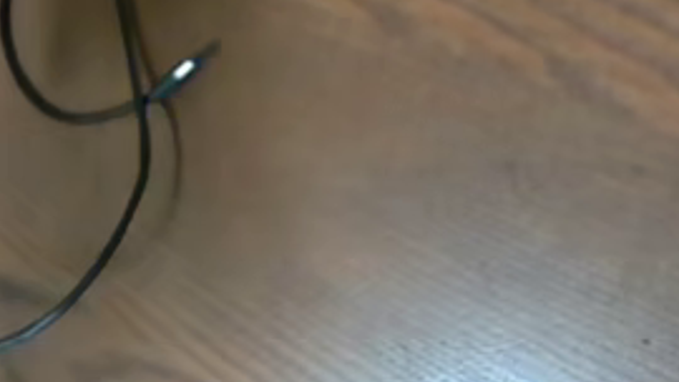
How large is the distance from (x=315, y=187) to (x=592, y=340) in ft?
0.444

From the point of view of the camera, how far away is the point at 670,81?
0.961ft

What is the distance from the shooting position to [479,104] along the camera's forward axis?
0.328m

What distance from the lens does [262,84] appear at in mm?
380

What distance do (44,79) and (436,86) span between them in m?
0.229

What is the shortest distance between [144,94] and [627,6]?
0.232 m

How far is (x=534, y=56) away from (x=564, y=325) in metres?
0.105

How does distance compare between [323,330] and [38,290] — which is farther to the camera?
[38,290]

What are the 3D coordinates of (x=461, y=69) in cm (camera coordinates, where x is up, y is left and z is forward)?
(4.9, -5.0, 33.3)

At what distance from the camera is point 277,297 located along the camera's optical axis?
14.50 inches

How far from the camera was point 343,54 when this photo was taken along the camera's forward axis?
36.0cm

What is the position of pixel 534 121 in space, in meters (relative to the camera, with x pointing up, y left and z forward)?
(0.027, -0.076, 0.317)

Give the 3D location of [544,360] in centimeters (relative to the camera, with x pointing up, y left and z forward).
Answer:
(-6.5, -7.9, 30.8)

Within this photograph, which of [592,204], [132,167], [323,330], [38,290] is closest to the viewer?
[592,204]

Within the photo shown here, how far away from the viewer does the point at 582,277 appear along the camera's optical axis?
30.3 cm

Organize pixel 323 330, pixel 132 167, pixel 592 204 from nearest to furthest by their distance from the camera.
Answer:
pixel 592 204 < pixel 323 330 < pixel 132 167

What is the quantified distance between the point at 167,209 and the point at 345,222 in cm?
9.9

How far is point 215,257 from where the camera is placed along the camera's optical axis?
0.387 metres

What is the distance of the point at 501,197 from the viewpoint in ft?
1.053

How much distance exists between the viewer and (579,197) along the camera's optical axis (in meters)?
0.306

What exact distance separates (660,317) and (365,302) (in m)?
0.120

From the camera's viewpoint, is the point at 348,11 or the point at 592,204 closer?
the point at 592,204
